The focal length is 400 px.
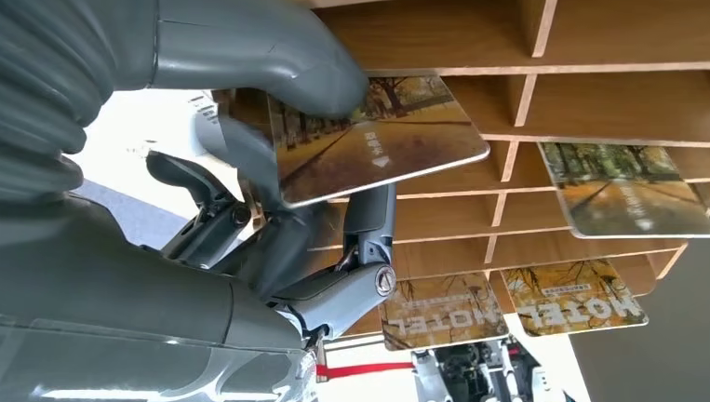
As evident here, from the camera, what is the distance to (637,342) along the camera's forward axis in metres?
0.269

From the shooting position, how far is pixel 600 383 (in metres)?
0.265

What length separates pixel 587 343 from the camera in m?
0.283

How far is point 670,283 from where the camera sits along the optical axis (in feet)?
0.924

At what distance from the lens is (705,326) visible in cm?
25.8

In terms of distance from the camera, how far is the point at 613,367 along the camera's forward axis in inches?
10.50
